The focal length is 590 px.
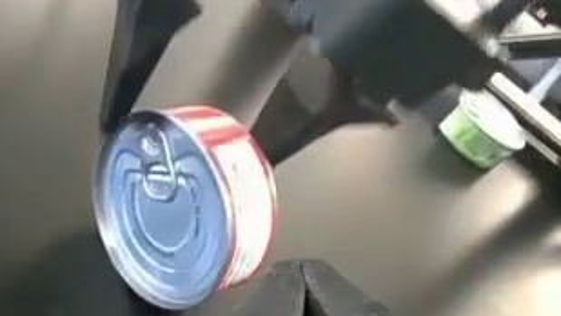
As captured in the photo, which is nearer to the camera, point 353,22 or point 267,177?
point 353,22

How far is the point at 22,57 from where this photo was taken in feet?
1.05

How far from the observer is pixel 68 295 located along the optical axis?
0.798ft

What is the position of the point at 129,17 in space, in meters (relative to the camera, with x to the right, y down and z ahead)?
(-0.053, -0.050, 0.207)

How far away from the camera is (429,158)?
508 mm

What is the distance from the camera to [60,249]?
25.6 cm

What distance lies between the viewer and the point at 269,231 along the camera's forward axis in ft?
0.79

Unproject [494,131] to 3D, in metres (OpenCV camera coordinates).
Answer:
(0.191, -0.023, 0.539)

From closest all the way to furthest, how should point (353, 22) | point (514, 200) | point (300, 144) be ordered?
point (353, 22) < point (300, 144) < point (514, 200)

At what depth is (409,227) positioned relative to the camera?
423 mm

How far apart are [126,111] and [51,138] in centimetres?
8.2

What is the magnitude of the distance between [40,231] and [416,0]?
0.18 m

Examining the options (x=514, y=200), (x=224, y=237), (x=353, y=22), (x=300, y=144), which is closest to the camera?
(x=353, y=22)

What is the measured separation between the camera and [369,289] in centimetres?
35.6

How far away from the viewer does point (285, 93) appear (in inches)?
10.71

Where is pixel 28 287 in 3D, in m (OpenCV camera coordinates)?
(-0.104, 0.054, 0.235)

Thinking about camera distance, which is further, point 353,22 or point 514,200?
point 514,200

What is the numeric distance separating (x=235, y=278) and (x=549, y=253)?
0.38m

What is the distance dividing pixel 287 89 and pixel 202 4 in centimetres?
22.1

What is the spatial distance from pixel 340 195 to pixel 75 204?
0.19 metres

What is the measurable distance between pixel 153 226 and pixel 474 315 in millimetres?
254

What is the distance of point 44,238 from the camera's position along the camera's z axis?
0.26m

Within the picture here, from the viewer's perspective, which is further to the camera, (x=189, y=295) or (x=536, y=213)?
(x=536, y=213)
